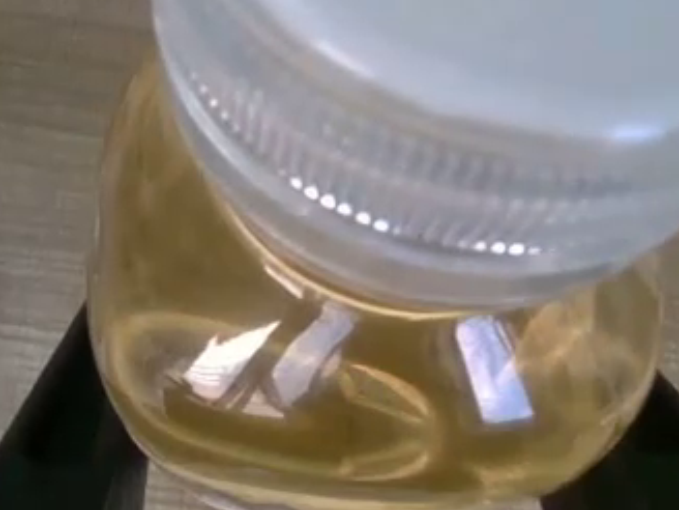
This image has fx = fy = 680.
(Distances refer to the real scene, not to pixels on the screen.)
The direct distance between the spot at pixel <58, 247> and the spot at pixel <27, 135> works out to 43 millimetres.
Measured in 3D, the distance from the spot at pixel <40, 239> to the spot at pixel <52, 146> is 34 millimetres.
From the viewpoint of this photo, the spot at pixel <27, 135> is 213 millimetres away.
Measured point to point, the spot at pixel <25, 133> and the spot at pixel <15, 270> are 49 millimetres apart.
